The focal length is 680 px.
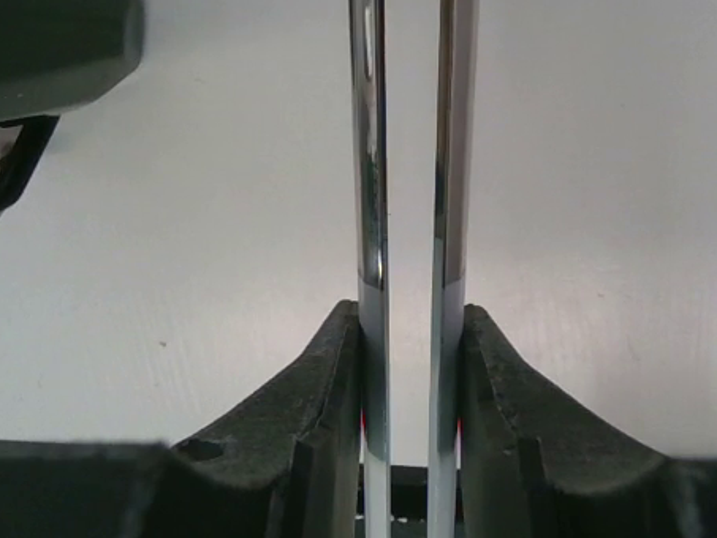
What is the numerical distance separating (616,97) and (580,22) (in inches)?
1.35

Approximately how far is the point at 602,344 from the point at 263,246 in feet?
0.564

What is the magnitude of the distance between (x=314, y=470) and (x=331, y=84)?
10.39 inches

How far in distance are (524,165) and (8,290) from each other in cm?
30.2

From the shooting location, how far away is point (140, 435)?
1.370 feet

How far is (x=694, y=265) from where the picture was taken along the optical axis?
0.940ft

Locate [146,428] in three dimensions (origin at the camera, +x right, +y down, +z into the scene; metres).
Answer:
(-0.122, 0.092, 0.414)

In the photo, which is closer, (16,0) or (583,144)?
(16,0)

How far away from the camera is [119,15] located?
0.993ft

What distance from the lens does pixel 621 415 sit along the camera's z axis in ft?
1.051

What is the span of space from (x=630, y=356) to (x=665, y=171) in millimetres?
88

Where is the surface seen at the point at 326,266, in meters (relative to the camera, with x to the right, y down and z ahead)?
(-0.015, -0.001, 0.343)

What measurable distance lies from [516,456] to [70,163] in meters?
0.350

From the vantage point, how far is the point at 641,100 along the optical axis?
0.271 meters

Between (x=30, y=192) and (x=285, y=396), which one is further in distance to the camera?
(x=30, y=192)

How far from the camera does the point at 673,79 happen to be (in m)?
0.265

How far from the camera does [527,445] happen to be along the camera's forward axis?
74mm

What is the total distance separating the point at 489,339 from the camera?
0.117 m

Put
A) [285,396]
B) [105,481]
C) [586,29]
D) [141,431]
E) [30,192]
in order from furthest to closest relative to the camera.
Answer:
[141,431], [30,192], [586,29], [285,396], [105,481]

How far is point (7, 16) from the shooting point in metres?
0.239

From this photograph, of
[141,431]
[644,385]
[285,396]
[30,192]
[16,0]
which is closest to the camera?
[285,396]

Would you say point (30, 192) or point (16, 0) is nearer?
point (16, 0)

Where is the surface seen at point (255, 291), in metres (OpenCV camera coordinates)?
(-0.052, 0.012, 0.361)
